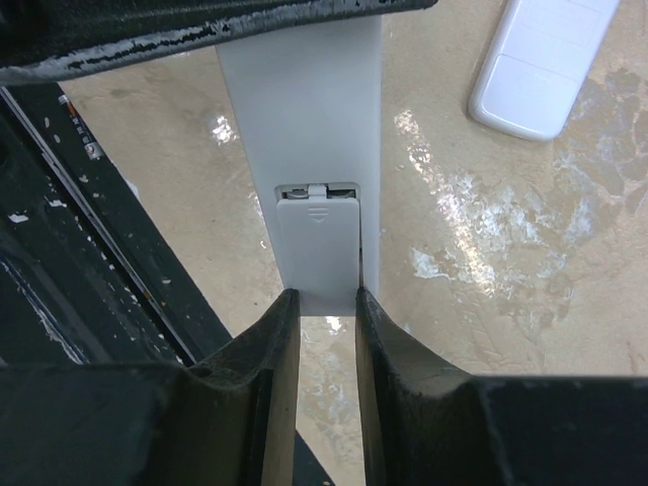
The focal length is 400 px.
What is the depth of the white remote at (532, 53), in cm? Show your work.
Actual span ≈ 5.3 cm
Opposite edges: (494, 38), (585, 76)
Apparent span = sqrt((585 - 494)^2 + (76 - 38)^2) = 99 px
Depth = focal length * actual span / apparent span = 400 * 5.3 / 99 = 21.4 cm
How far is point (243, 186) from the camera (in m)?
0.25
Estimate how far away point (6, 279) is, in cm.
26.5
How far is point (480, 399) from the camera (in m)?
0.04
